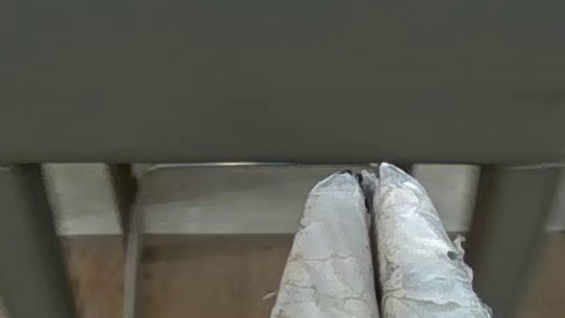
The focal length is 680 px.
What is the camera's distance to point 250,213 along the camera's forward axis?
1047 millimetres

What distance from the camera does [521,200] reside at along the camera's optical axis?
1.313 feet

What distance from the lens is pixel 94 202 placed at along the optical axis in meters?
1.059

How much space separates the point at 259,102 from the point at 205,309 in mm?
624

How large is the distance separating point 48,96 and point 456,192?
34.30 inches

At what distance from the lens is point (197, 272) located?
0.958 metres

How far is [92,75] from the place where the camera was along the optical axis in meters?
0.327

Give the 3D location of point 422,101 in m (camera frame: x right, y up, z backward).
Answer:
(0.071, 0.029, -0.343)

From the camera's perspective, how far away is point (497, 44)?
323 mm

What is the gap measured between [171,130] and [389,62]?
11.5 centimetres

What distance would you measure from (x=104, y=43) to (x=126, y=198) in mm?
625

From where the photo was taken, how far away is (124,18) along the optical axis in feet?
1.013

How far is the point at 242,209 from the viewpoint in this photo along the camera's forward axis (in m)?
1.050

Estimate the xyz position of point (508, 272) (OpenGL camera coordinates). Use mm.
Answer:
(150, -75, -436)

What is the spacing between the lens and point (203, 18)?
31.0cm

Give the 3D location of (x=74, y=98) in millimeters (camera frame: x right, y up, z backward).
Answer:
(-100, 29, -334)

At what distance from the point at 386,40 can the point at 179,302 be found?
26.63 inches
